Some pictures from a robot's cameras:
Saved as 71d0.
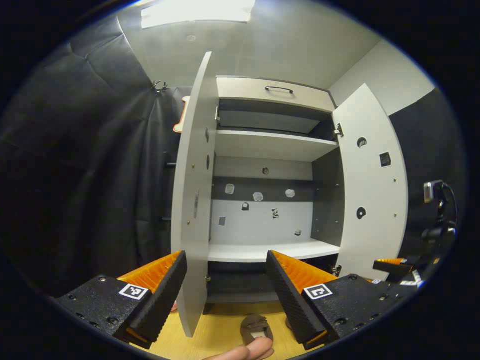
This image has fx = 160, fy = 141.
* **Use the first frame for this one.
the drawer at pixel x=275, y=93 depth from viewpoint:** 53.5 cm
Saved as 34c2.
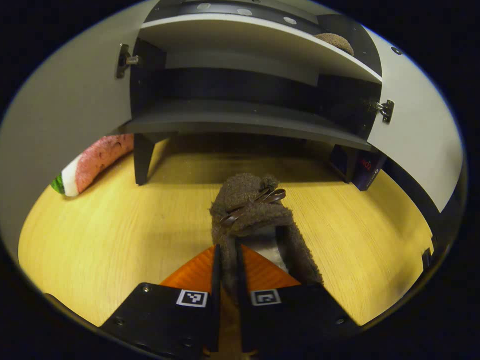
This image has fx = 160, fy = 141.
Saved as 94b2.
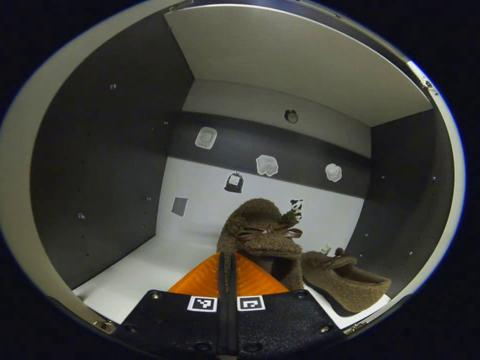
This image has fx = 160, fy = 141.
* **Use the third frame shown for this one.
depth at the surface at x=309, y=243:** 31.6 cm
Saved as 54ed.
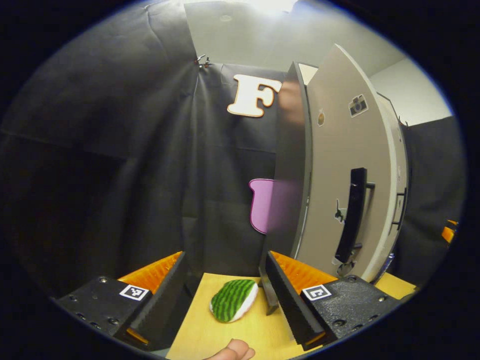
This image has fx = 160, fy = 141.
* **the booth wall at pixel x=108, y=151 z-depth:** 24.0 cm
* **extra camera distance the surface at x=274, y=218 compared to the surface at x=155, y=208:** 14.1 cm
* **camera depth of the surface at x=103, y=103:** 19.2 cm
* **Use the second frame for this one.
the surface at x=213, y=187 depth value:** 25.3 cm
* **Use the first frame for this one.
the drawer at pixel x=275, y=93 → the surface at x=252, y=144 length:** 26.5 cm
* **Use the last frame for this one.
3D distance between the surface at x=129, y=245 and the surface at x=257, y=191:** 55.9 cm
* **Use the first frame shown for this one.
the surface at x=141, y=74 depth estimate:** 58.0 cm
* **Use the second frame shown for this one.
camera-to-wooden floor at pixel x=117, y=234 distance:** 15.2 cm
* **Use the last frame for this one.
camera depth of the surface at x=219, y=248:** 71.7 cm
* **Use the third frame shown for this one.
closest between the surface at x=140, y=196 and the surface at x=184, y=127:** the surface at x=140, y=196
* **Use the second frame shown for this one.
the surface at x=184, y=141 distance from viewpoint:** 36.8 cm
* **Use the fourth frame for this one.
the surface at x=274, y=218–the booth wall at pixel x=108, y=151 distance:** 59.3 cm
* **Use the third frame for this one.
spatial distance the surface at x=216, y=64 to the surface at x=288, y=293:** 38.3 cm
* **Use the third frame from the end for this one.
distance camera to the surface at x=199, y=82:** 32.9 cm
